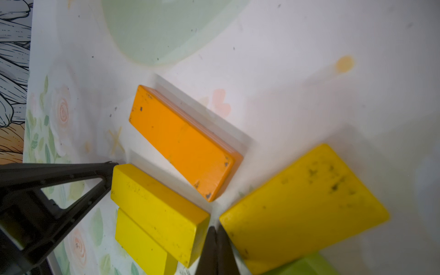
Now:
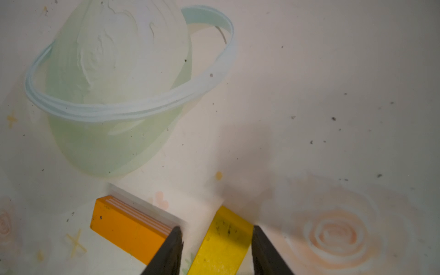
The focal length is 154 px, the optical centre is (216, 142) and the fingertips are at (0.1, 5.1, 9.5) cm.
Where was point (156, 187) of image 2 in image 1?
[216, 82]
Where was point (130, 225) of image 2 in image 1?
[174, 123]
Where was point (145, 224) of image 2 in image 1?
[194, 126]
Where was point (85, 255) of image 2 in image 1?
[123, 156]
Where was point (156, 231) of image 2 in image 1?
[208, 138]
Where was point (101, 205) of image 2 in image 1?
[143, 93]
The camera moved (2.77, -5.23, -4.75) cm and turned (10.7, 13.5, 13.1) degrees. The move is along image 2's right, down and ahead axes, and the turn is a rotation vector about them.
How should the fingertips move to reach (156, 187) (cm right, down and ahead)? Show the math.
In image 1: (216, 82)
Lens distortion: small, but non-square pixels can throw off triangulation
Depth: about 14.4 cm
Right of the camera: about -5.6 cm
Down from the camera: about 3.9 cm
Offset = (right, down, depth) - fingertips = (-5.6, 3.9, 14.4) - (0.1, 5.1, 9.5) = (-5.7, -1.2, 4.9) cm
Would closing now pinch that exact spot? no
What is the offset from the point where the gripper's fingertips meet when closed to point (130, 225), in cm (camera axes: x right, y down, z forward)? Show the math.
In image 1: (174, 123)
Lens distortion: small, but non-square pixels can throw off triangulation
Depth: about 13.3 cm
Right of the camera: about -7.4 cm
Down from the camera: about 6.6 cm
Offset = (right, down, depth) - fingertips = (-7.4, 6.6, 13.3) - (0.1, 5.1, 9.5) = (-7.5, 1.5, 3.8) cm
Would closing now pinch that exact spot? no
